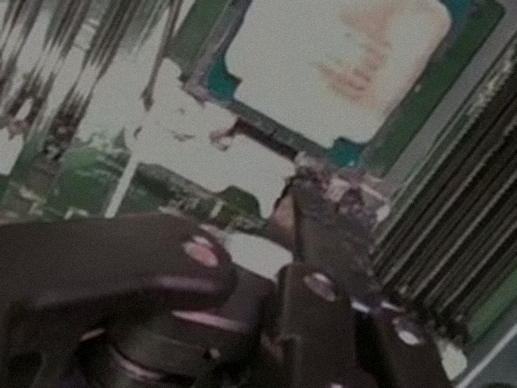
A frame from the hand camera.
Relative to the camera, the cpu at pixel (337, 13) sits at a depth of 19.1 cm.
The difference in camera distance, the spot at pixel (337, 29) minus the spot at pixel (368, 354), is 7.5 cm.
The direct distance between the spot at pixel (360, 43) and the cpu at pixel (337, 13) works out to 0.9 cm.
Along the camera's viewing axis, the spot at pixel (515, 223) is 22.5 cm out.
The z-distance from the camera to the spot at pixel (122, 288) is 9.8 cm.
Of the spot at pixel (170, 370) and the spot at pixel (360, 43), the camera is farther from the spot at pixel (360, 43).
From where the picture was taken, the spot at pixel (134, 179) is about 21.8 cm away.
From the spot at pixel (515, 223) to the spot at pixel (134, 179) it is 10.6 cm.
